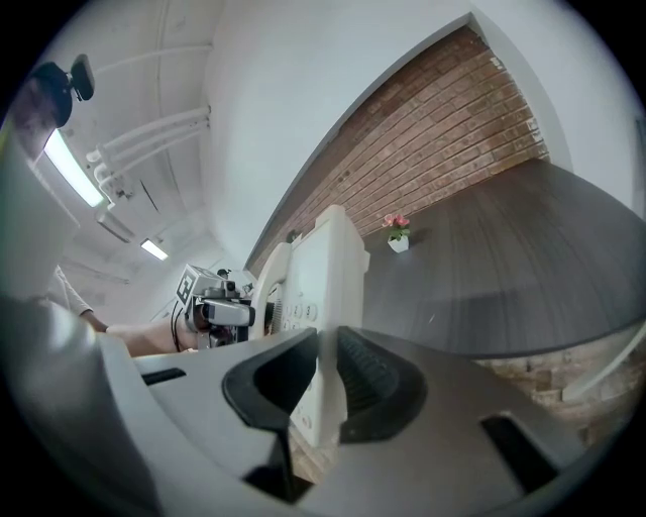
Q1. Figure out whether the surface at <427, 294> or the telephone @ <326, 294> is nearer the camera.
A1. the telephone @ <326, 294>

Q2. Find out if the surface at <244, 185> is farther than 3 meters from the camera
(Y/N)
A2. N

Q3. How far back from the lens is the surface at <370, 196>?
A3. about 0.96 meters

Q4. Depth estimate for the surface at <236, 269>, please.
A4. about 4.18 meters

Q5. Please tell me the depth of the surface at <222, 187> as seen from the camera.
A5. about 1.81 meters

